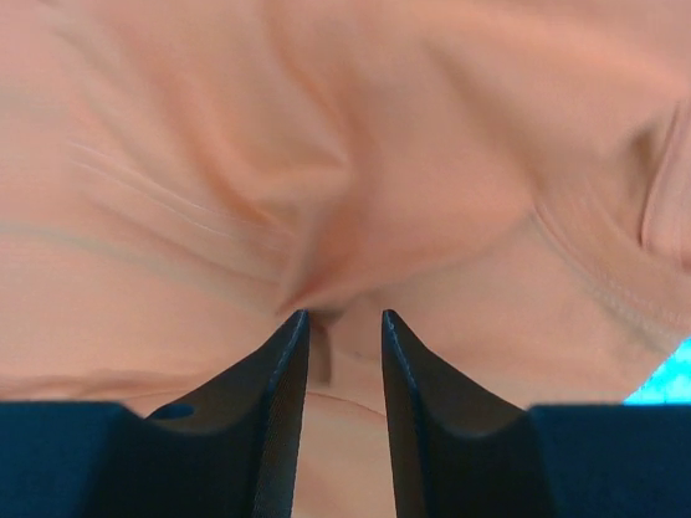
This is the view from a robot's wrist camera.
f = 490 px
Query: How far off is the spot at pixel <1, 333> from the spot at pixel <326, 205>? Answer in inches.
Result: ~6.5 inches
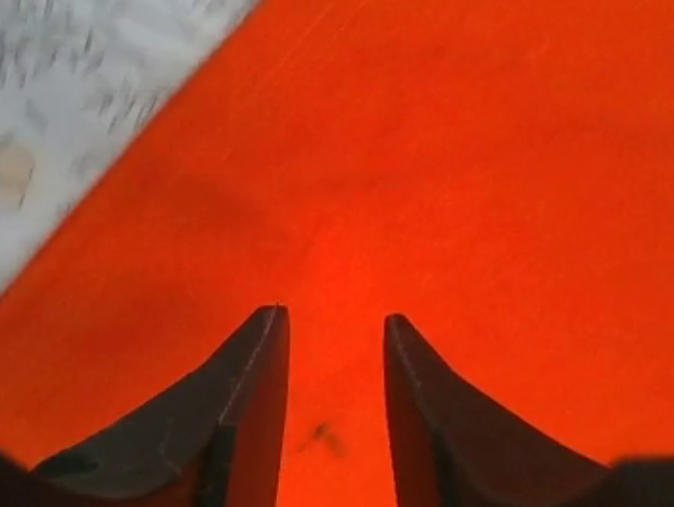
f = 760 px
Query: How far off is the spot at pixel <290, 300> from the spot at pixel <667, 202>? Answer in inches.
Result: ~4.6 inches
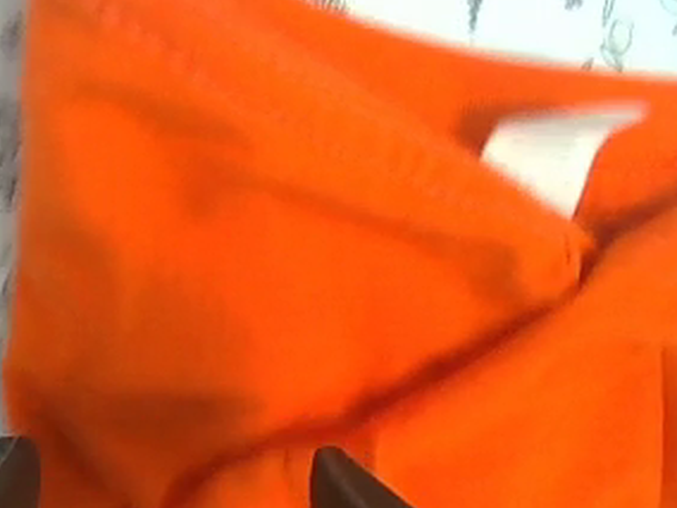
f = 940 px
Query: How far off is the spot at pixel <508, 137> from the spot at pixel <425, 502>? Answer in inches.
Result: ~2.7 inches
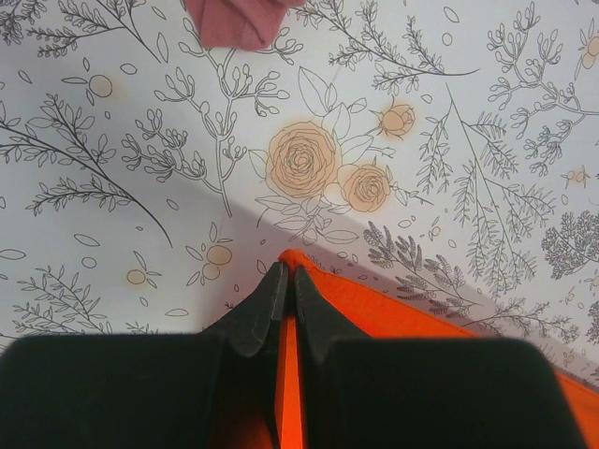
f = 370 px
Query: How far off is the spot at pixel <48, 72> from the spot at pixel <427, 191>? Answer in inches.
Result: ~7.7 inches
